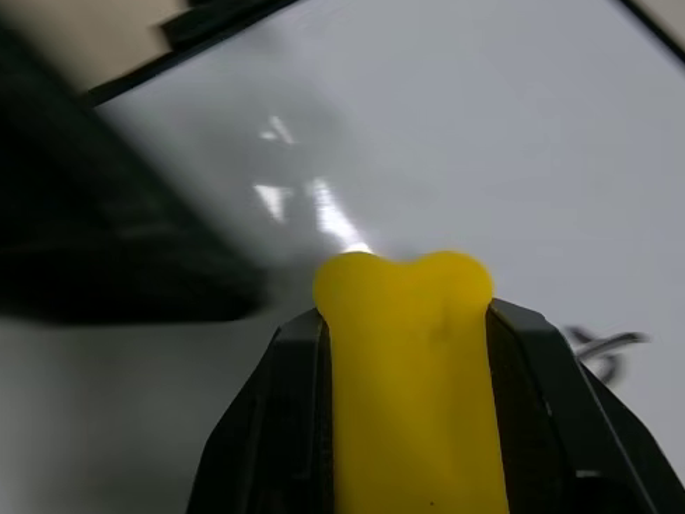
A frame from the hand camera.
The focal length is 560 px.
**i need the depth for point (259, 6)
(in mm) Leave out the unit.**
139

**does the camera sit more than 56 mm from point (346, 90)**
Yes

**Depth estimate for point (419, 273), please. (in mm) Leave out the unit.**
100

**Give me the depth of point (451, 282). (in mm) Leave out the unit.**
100

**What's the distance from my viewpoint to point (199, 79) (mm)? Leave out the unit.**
133

